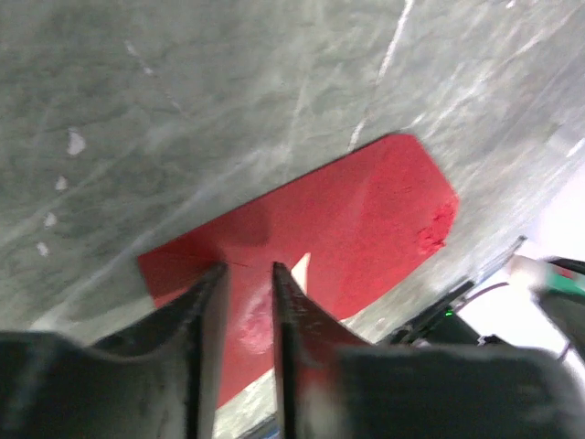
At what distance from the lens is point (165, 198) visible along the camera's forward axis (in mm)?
109

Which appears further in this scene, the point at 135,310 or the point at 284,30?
the point at 135,310

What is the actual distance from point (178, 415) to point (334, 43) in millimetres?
103

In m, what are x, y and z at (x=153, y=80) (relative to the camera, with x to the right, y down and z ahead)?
(-0.031, -0.031, 0.085)

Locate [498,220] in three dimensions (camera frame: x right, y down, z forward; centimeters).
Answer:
(23.5, 0.2, 46.7)

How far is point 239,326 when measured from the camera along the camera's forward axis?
189 mm

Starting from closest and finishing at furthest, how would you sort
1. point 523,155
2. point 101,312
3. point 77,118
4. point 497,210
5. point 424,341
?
1. point 77,118
2. point 101,312
3. point 523,155
4. point 497,210
5. point 424,341

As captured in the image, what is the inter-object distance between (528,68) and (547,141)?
0.562 ft

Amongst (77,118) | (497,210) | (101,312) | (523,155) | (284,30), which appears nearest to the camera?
(77,118)

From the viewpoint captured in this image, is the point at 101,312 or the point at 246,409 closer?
the point at 101,312

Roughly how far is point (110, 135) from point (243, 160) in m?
0.04

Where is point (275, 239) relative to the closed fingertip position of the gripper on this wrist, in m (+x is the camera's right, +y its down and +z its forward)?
(0.010, -0.010, 0.013)

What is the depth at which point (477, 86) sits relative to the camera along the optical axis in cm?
19.5

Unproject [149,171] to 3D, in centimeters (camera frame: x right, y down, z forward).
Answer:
(-3.7, -1.2, 10.0)

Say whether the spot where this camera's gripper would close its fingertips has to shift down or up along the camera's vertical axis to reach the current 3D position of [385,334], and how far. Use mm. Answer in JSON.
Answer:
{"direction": "down", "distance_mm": 119}

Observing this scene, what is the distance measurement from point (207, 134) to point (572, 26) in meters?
0.23

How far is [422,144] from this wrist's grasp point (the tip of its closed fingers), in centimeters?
10.9

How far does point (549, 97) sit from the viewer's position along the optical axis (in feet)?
0.93

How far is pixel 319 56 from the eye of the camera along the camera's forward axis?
114 millimetres

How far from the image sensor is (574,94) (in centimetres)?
32.2

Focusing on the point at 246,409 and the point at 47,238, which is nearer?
the point at 47,238

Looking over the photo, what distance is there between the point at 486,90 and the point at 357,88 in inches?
4.18

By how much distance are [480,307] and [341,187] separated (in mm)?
811

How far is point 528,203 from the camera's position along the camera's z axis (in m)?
0.52

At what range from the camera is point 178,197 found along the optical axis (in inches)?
4.43

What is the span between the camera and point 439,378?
0.107ft

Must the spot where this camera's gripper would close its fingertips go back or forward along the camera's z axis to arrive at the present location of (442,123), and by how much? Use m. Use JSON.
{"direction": "forward", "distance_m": 0.049}
